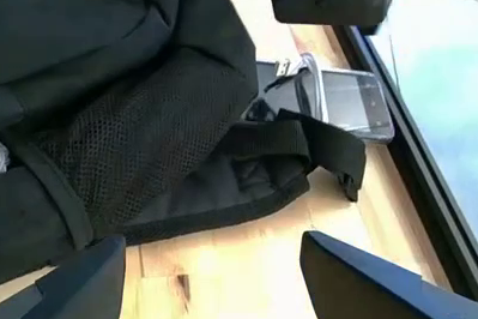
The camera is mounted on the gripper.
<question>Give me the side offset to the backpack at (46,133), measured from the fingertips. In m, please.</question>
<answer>It comes to 0.078 metres to the left.</answer>
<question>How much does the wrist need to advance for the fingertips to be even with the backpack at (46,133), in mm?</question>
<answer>92 millimetres or so.</answer>
